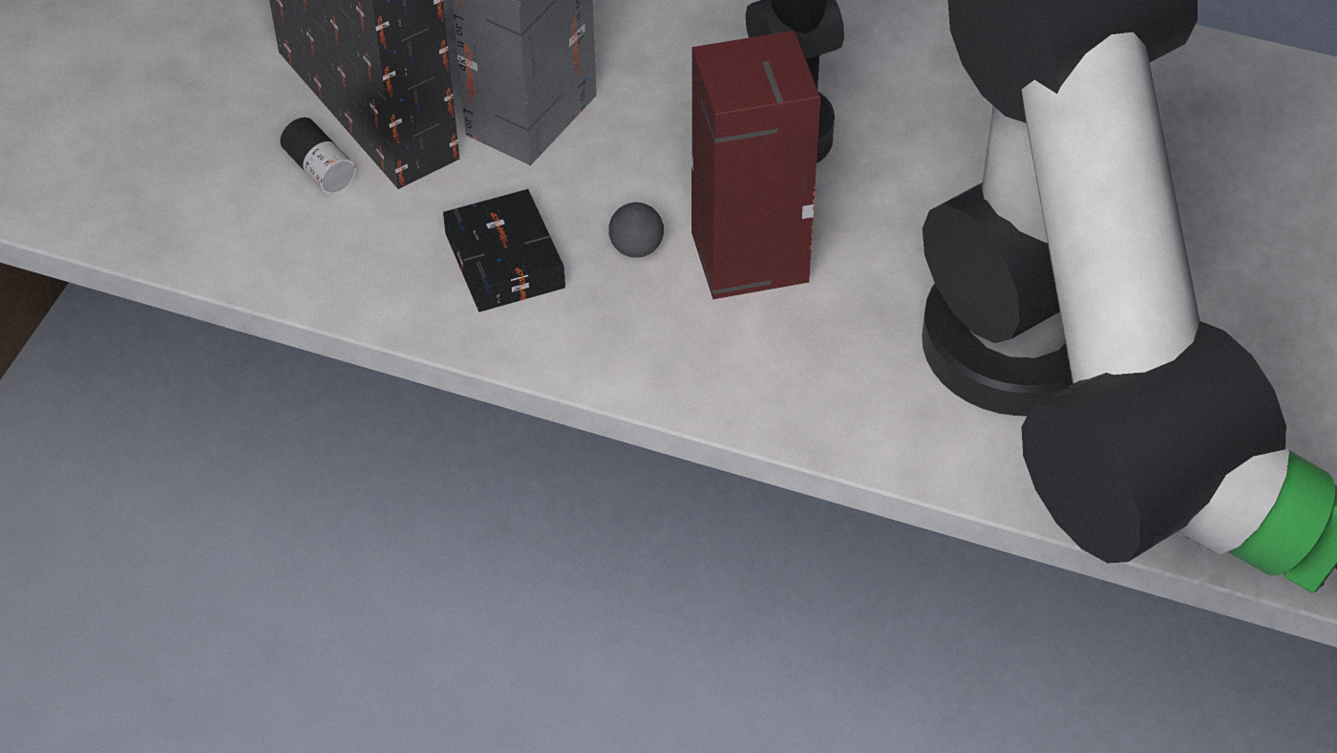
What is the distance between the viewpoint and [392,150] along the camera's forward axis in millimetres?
1834

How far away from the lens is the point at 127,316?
2.699 metres

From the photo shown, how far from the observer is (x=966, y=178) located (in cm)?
187.2

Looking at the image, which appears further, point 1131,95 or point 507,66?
point 507,66

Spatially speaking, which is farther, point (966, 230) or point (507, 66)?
point (507, 66)

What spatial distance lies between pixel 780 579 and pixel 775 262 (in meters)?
0.753

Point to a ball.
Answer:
(636, 229)

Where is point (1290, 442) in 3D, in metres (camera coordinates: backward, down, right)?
(-1.702, 0.048, 0.453)

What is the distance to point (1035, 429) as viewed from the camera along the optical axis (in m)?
1.421

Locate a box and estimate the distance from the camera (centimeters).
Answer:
(503, 250), 178.9 centimeters

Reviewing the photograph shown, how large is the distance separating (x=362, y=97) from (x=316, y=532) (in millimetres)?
785

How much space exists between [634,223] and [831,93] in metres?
0.247

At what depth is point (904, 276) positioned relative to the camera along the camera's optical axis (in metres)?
1.806

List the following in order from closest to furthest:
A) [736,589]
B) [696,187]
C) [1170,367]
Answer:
[1170,367]
[696,187]
[736,589]

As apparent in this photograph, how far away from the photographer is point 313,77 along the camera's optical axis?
1.918m

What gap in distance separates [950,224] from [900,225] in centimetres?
20.0

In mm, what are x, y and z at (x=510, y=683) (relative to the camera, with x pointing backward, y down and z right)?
(-2385, 313, -161)

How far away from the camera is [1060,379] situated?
169.5 centimetres

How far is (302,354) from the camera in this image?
2.663 m
